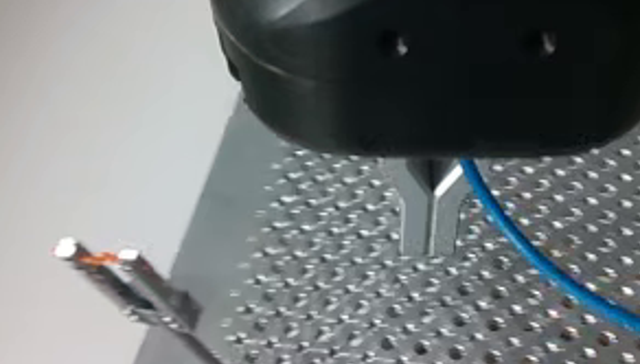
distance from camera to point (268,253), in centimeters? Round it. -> 44 cm
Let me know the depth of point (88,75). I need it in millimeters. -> 593 mm
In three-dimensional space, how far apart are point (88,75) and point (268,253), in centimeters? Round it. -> 26 cm
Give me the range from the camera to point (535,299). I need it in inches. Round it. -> 15 in
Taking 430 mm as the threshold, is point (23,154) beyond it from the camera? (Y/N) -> Y
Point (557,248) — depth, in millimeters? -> 391 mm
